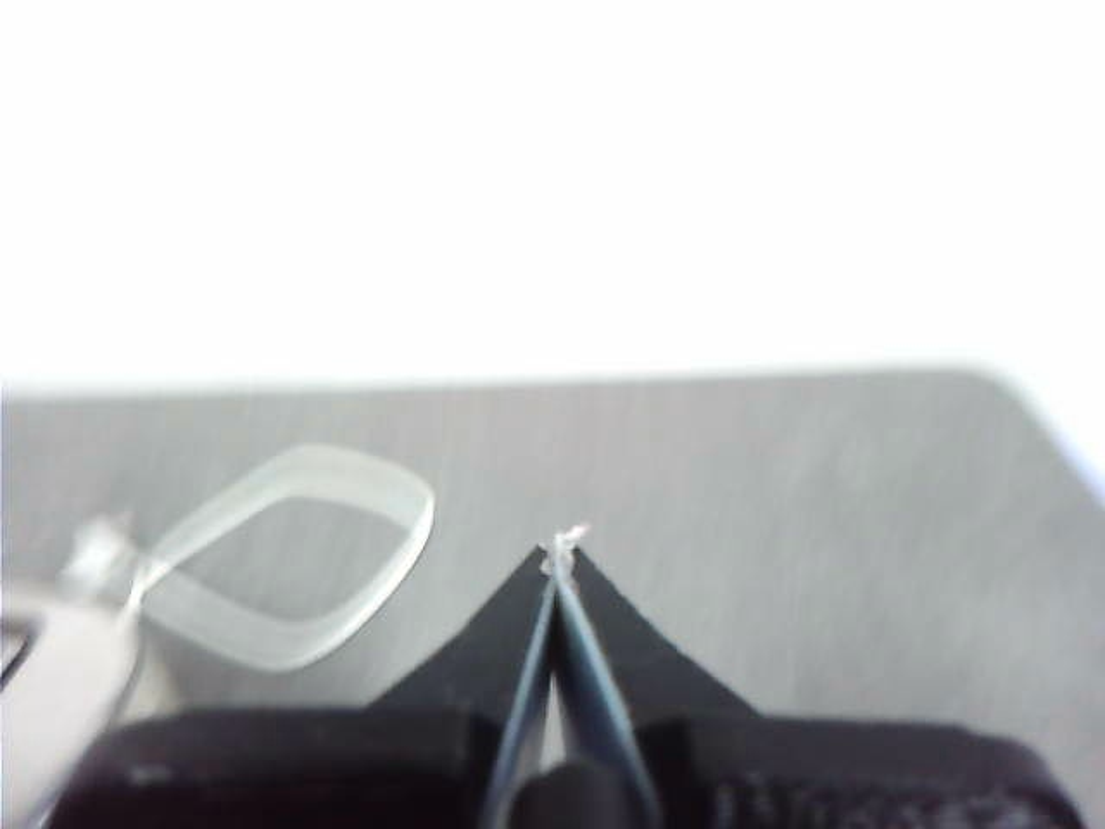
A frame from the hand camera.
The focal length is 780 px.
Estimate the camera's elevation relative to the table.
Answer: 17.4 in
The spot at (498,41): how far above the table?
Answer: 12.2 in
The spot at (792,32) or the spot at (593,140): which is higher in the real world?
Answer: the spot at (792,32)
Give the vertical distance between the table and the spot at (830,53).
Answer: 11.6 in
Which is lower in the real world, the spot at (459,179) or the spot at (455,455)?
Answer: the spot at (455,455)
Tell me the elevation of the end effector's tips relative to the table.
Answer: 13.4 in
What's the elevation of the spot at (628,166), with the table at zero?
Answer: 8.3 in
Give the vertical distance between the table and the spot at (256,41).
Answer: 12.4 in
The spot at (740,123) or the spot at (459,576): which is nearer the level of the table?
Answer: the spot at (459,576)
